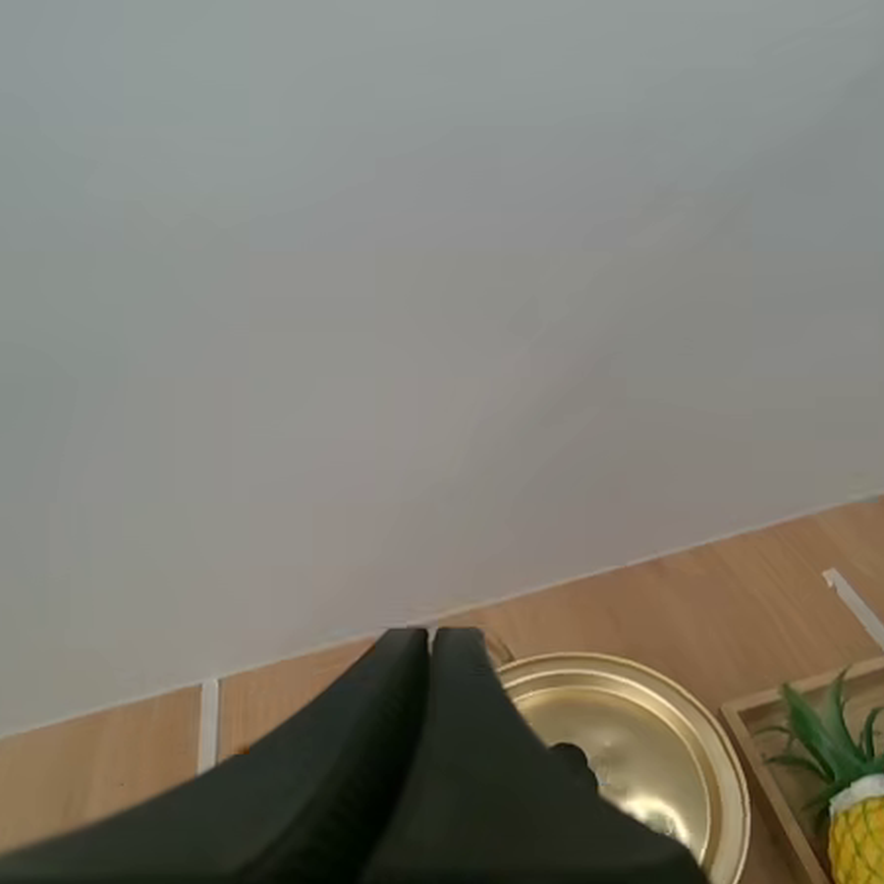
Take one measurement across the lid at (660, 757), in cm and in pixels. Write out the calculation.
Real size ≈ 13.8 cm
Edge pixels: (546, 656), (747, 834)
Size in the image = sqrt((747 - 546)^2 + (834 - 656)^2) = 268 px
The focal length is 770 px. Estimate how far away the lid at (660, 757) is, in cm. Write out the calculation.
Depth = focal length * real size / size in the image = 770 * 13.8 / 268 = 39.6 cm
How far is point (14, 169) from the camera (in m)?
0.332
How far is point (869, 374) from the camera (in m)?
0.527
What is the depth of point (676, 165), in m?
0.404
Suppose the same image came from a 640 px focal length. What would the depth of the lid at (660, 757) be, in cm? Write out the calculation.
Depth = focal length * real size / size in the image = 640 * 13.8 / 268 = 33.0 cm
